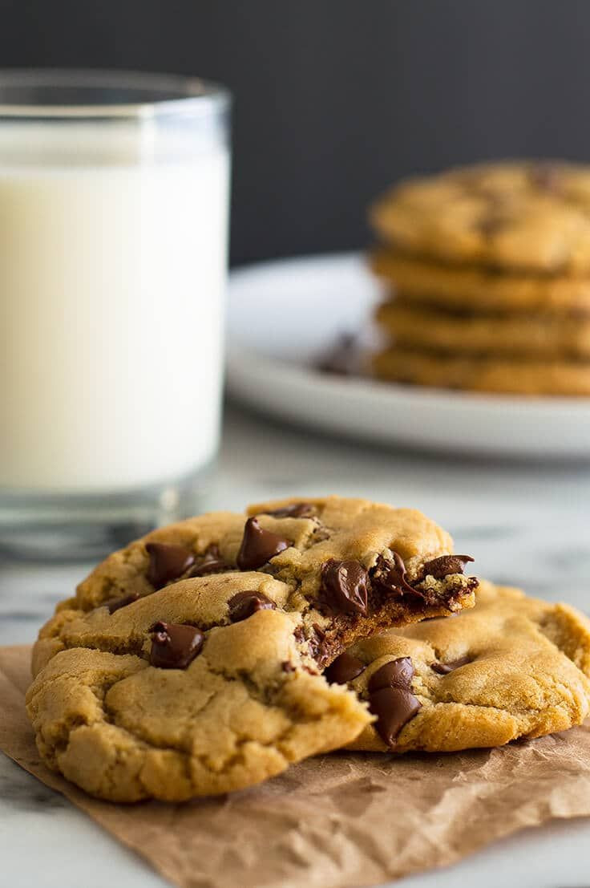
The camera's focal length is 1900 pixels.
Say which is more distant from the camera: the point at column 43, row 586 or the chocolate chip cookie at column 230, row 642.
the point at column 43, row 586
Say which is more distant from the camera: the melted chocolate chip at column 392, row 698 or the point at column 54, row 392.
the point at column 54, row 392
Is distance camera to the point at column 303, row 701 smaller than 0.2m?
no
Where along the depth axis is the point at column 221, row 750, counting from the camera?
0.318m
